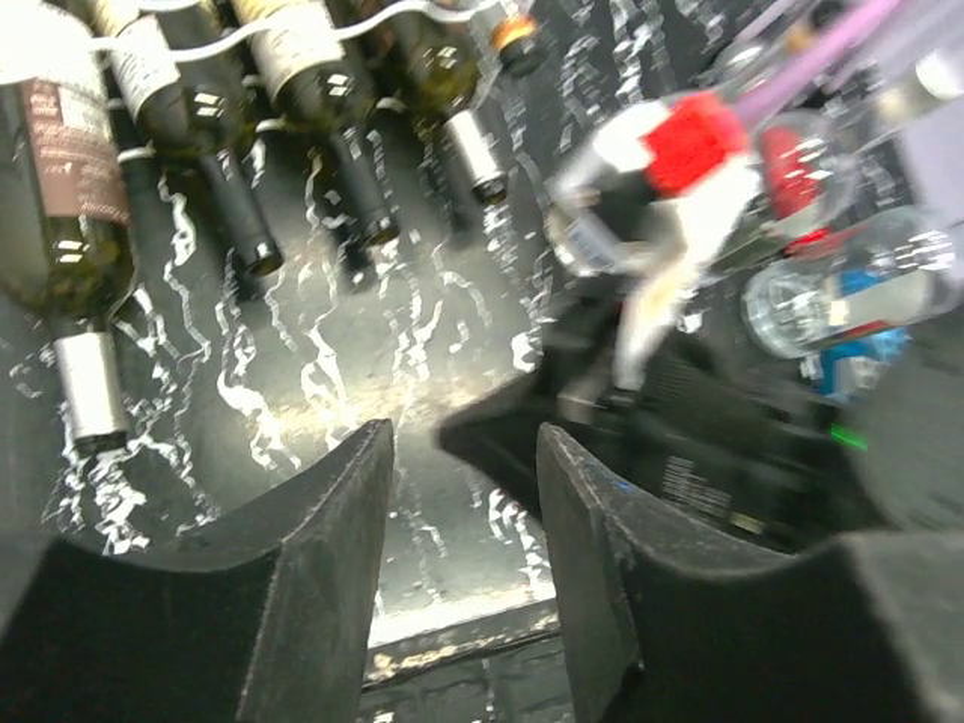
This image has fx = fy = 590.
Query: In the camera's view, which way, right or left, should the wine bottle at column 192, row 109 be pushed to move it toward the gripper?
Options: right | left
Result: right
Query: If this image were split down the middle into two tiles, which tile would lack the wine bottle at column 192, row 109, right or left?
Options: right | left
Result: right
